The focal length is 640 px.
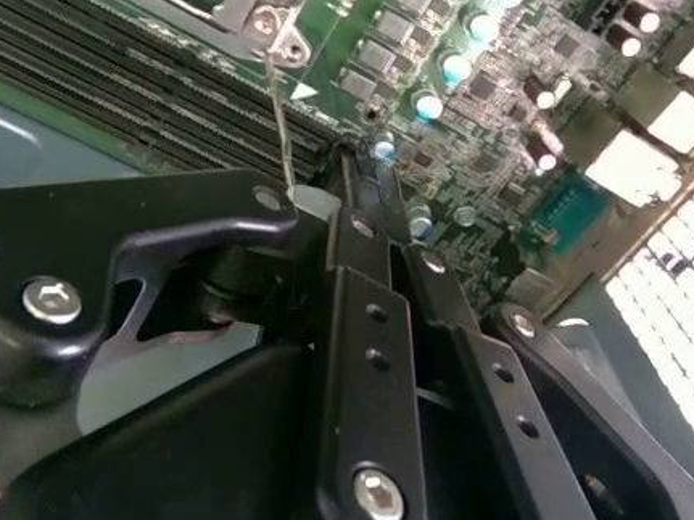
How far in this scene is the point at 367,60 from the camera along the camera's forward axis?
0.637ft

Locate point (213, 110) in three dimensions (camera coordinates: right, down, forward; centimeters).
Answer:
(-4.4, -5.0, 20.7)

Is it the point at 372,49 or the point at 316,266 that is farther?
the point at 372,49

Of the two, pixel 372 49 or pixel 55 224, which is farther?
pixel 372 49

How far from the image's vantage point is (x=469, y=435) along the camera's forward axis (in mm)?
88

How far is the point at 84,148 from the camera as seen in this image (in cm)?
21.2

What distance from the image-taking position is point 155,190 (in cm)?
9.9

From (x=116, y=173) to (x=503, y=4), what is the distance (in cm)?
13.6

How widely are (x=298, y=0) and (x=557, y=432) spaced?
0.459ft

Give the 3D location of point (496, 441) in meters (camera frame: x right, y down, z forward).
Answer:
(0.019, 0.023, 0.083)

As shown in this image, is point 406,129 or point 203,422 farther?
point 406,129

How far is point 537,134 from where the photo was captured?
21.8cm

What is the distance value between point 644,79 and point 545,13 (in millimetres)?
38

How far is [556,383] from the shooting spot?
0.110 m

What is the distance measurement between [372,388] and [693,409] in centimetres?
11.8

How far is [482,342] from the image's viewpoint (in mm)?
103

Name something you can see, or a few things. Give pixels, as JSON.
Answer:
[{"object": "thin wire lever", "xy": [280, 115]}]

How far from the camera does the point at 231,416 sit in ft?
0.248
